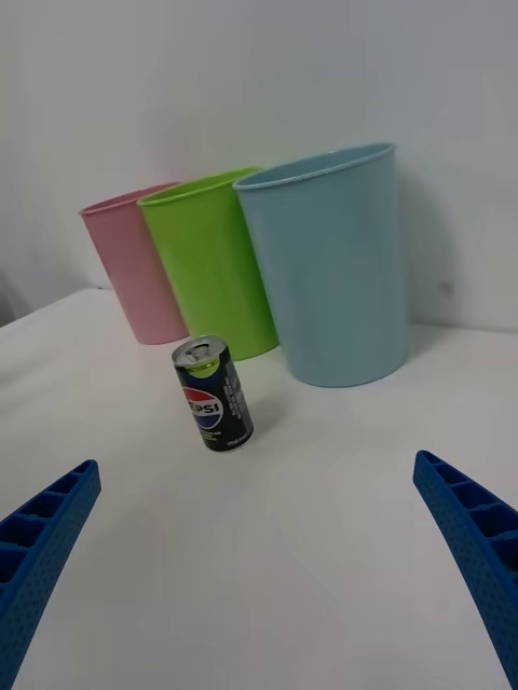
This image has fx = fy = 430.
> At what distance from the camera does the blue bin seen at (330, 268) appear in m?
0.403 m
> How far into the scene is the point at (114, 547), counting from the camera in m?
0.343 m
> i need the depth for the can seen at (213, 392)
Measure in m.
0.381 m
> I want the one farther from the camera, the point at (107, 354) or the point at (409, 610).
the point at (107, 354)
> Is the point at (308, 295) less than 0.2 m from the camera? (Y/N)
N
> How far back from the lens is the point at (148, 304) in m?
0.665 m
